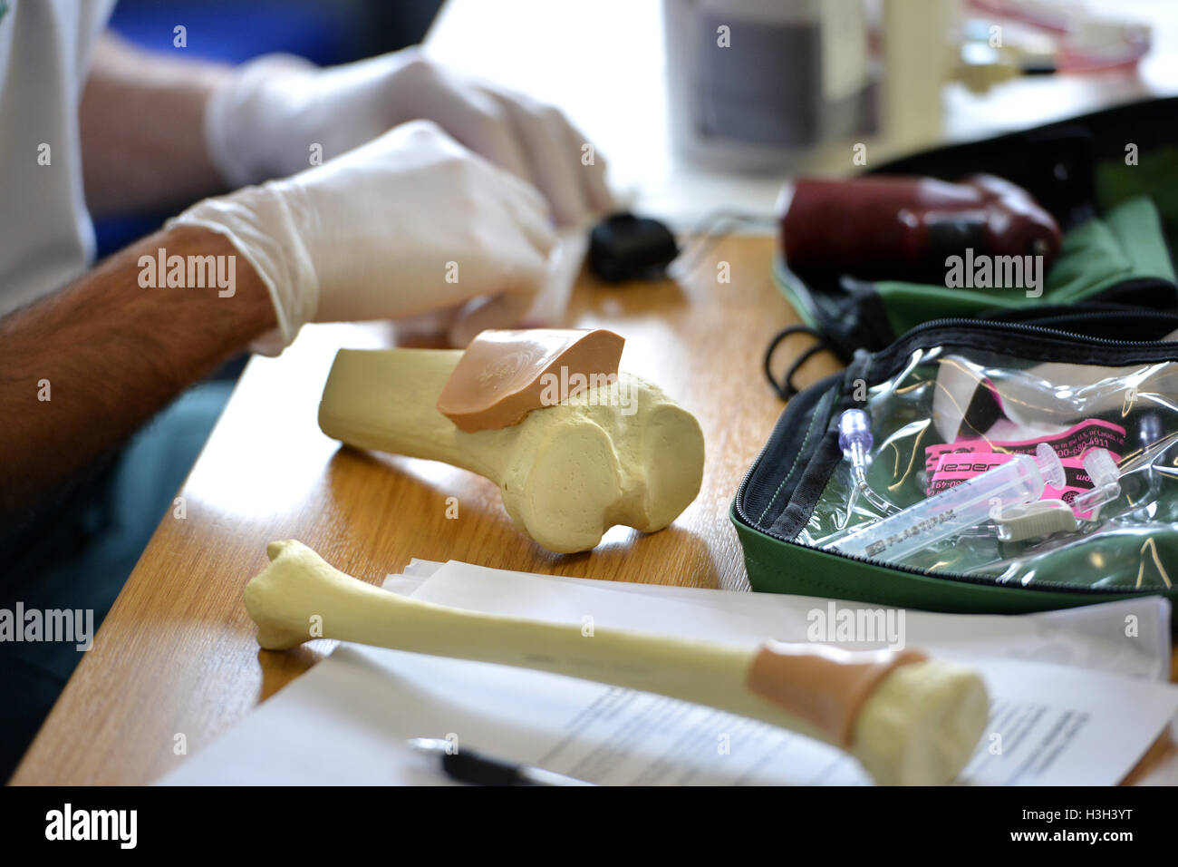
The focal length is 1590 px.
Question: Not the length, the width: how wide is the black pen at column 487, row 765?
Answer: 1.1 centimetres.

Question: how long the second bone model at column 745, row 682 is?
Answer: 28.4 centimetres.

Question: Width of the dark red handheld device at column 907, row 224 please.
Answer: 6.4 centimetres.

